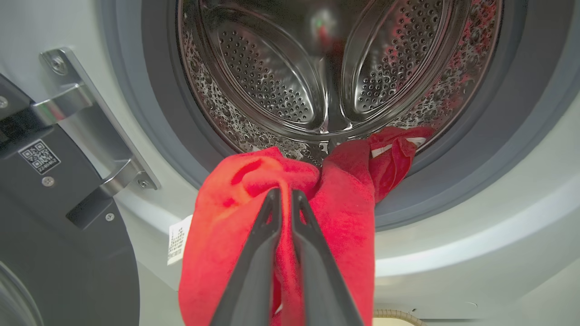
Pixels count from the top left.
Question: the depth at the washing machine door at <59, 245>? Answer in mm.
Answer: 159 millimeters

Question: How far from the camera would you say the surface at <152, 260> is? Answer in mm.
Answer: 362 millimeters

Question: Depth reading at the steel drum at <272, 73>? Answer in mm.
Answer: 510 millimeters

Question: Which one is more distant from the lens: the surface at <60, 270> or the surface at <100, 314>?
Answer: The surface at <100, 314>

Question: What depth would a depth sensor at the camera report for the surface at <63, 297>? Answer in mm.
Answer: 159 millimeters

Question: please estimate depth for the surface at <127, 248>
Answer in mm.
Answer: 212 millimeters

